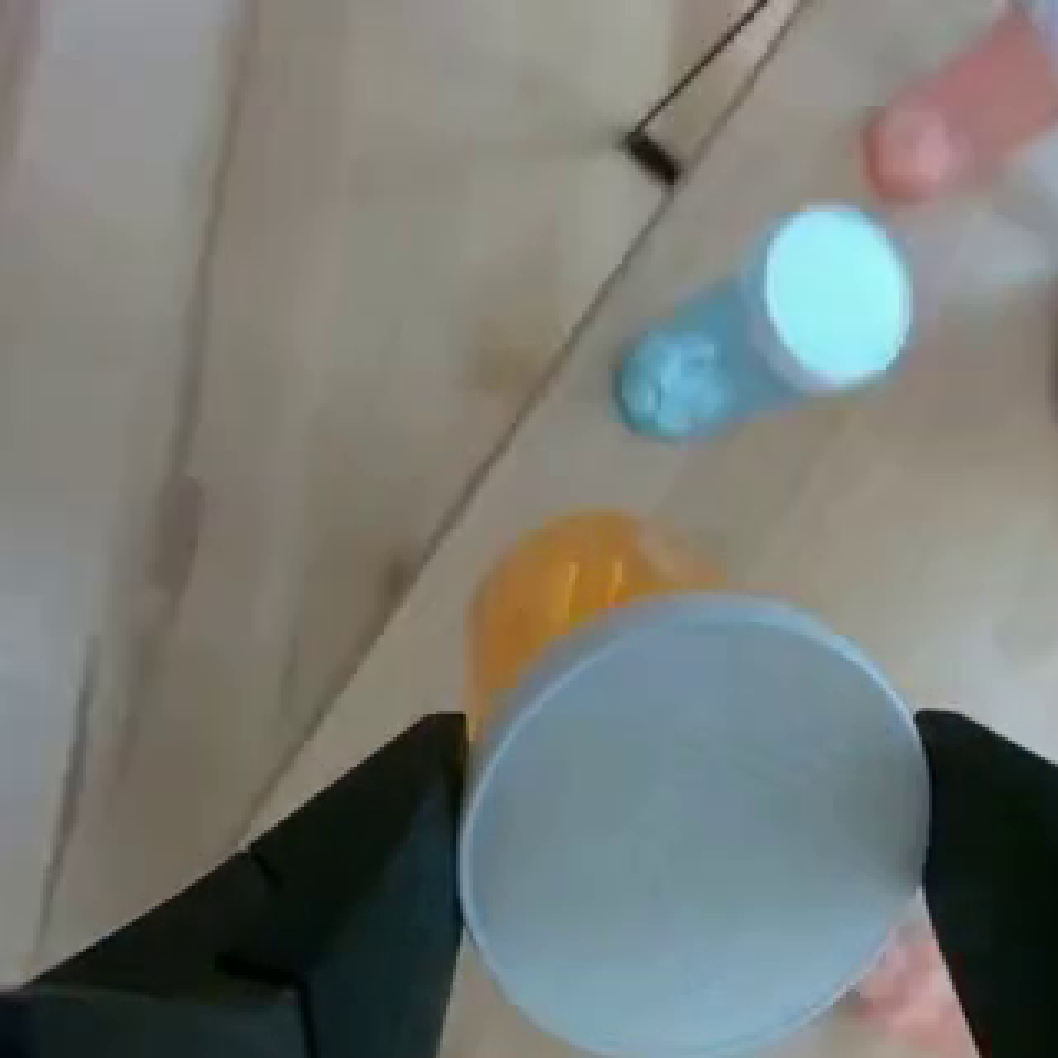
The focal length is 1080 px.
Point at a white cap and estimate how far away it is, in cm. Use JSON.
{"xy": [699, 805], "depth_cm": 9.7}
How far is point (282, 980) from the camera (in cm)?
5.9
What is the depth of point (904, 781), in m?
0.099
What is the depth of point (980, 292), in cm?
28.7
